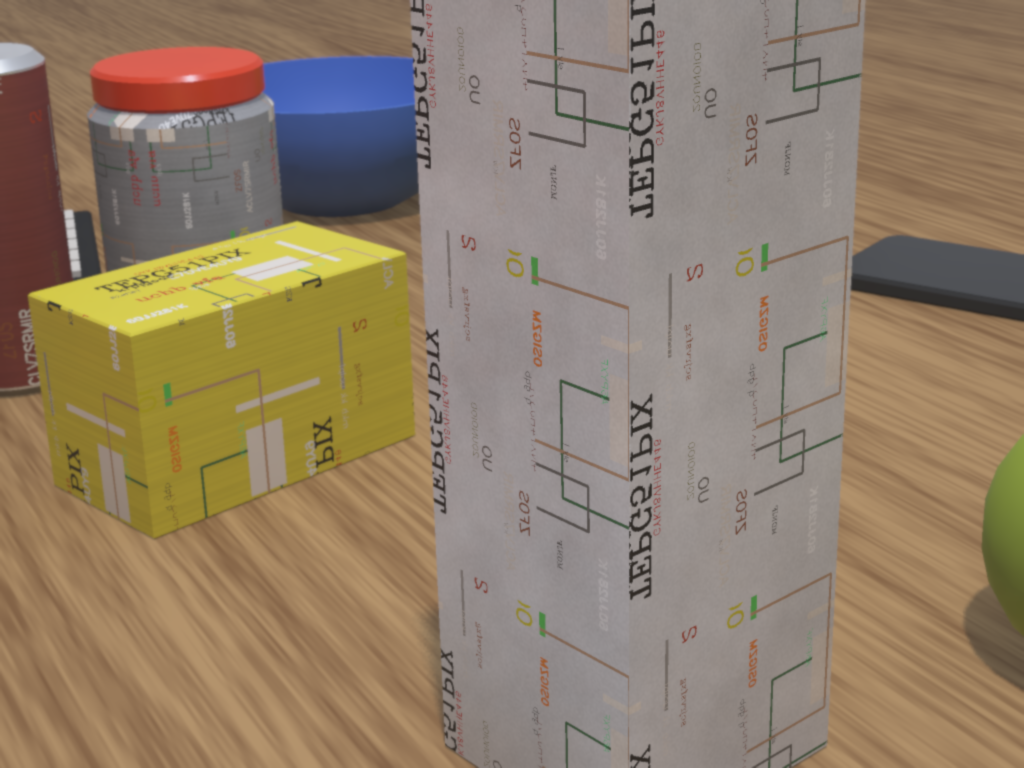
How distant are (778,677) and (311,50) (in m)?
1.06

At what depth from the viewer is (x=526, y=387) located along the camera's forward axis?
14.49 inches

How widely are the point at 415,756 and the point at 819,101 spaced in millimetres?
195

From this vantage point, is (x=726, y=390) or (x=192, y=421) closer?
(x=726, y=390)

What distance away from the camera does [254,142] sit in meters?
0.70

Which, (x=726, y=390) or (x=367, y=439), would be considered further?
(x=367, y=439)

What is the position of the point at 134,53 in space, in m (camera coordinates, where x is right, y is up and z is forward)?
(-0.165, 0.144, 0.729)

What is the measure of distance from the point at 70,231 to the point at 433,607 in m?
0.41

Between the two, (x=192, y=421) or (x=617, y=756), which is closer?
(x=617, y=756)

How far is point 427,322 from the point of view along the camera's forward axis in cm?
39.0

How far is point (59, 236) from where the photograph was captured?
2.187ft

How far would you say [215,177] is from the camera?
692 mm

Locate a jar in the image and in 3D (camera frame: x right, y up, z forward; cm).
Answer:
(181,151), at (-13.5, 9.5, 68.3)

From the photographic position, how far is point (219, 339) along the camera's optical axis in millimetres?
549

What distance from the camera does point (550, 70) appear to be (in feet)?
1.10

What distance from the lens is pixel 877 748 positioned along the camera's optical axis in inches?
16.87

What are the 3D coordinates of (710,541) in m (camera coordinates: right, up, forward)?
(0.044, -0.035, 0.374)

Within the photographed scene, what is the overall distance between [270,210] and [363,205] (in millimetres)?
179
